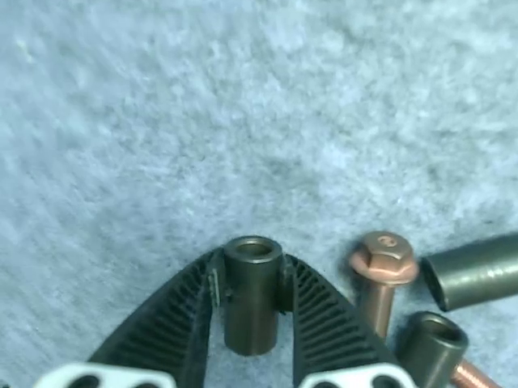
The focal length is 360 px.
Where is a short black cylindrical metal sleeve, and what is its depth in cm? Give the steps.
Pixel: (473, 274)
Edge pixels: (468, 245), (482, 302)
Size in the image = √((482 − 468)² + (302 − 245)²) = 59 px
Actual size ≈ 1.7 cm
Distance = focal length × actual size ÷ size in the image = 360 × 1.7 ÷ 59 = 10.4 cm
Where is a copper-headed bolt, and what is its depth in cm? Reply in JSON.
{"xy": [384, 260], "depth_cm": 10.5}
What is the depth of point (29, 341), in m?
0.138
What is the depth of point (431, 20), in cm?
9.8
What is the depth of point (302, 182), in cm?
11.3
